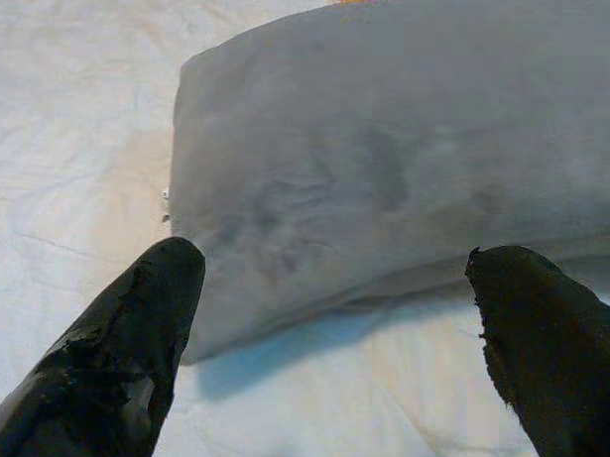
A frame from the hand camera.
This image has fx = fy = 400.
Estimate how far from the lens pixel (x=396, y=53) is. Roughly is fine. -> Around 21cm.
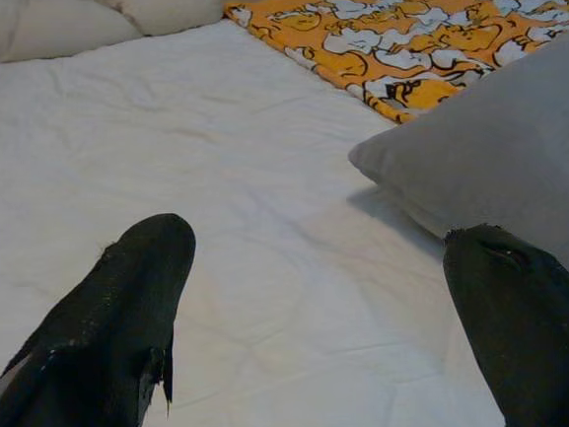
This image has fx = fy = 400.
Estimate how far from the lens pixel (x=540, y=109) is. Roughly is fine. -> Around 32cm.
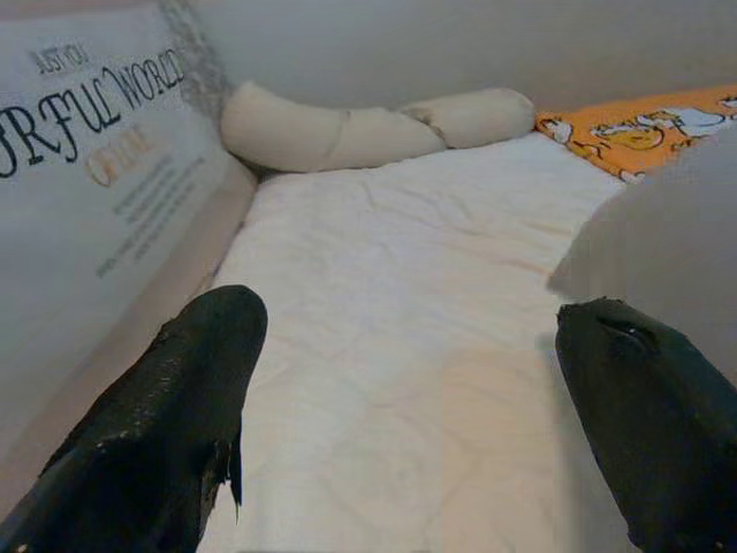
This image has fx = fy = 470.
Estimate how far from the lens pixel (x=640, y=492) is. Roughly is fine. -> Around 7cm.
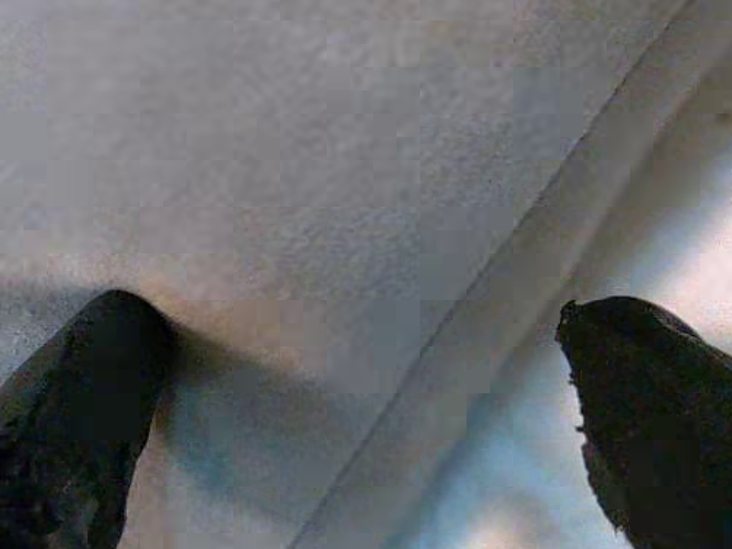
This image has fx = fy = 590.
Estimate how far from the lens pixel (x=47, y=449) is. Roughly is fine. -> Around 6cm.
